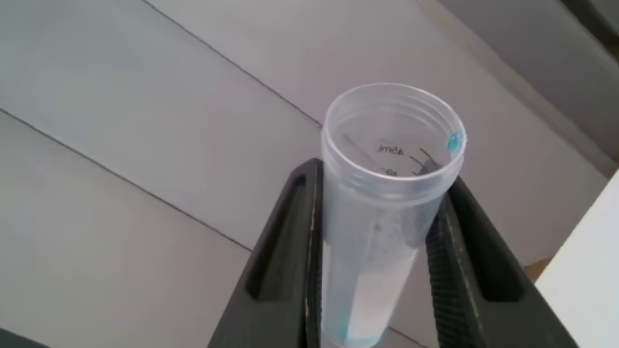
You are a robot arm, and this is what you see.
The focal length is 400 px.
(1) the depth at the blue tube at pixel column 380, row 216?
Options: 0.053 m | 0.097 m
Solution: 0.097 m
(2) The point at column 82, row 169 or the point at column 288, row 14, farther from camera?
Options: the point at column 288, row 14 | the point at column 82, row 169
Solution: the point at column 82, row 169
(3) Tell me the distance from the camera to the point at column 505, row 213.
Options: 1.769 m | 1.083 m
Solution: 1.083 m
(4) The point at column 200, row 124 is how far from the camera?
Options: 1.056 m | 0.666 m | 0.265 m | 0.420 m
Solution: 1.056 m
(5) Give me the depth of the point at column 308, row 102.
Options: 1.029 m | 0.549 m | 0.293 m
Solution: 1.029 m
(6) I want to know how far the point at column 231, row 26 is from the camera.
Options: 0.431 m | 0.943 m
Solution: 0.943 m
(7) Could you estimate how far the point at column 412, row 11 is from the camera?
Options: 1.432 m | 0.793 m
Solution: 0.793 m
